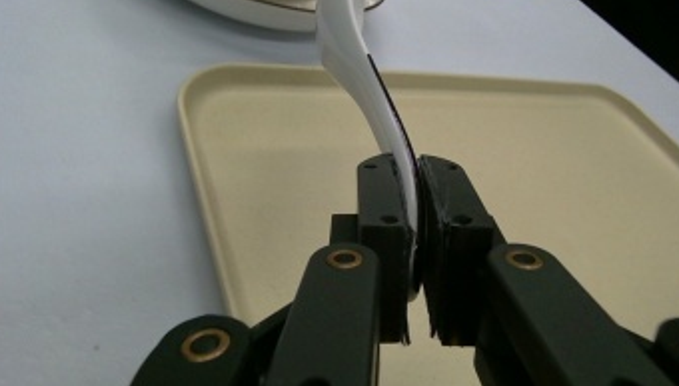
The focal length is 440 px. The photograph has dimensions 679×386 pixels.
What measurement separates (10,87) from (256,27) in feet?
0.441

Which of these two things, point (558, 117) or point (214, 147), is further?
point (558, 117)

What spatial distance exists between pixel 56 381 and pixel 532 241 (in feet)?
0.681

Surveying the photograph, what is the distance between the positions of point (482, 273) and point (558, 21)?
0.524m

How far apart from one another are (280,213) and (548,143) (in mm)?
207

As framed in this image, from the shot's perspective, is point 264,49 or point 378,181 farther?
point 264,49

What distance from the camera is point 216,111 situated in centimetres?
20.7

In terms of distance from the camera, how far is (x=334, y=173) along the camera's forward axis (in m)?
0.207

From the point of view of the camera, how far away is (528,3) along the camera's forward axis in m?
0.499

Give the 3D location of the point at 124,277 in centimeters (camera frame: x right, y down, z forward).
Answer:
(-7.1, 2.8, 14.8)

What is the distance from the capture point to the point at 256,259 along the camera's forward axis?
0.166 metres

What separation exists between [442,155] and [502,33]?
0.768 feet

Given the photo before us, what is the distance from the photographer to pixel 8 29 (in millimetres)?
205

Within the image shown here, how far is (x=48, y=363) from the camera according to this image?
0.416ft

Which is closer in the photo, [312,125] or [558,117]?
[312,125]

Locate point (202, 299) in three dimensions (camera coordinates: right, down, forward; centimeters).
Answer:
(-4.7, 3.6, 15.1)

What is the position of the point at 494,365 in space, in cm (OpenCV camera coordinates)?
(2.7, 3.0, 7.4)

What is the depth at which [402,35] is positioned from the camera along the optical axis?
1.091ft

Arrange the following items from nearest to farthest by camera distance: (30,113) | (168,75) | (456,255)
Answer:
(456,255), (30,113), (168,75)

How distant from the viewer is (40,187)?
160 mm

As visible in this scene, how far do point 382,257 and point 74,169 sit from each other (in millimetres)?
140

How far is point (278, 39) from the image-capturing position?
0.271 metres

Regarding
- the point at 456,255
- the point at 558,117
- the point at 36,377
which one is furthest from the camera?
the point at 558,117
